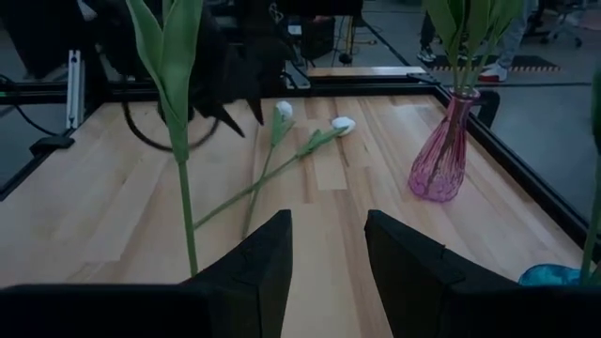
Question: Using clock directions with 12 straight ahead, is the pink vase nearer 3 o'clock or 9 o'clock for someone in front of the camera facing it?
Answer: 9 o'clock

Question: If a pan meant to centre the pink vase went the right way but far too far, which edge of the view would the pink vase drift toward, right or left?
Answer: left

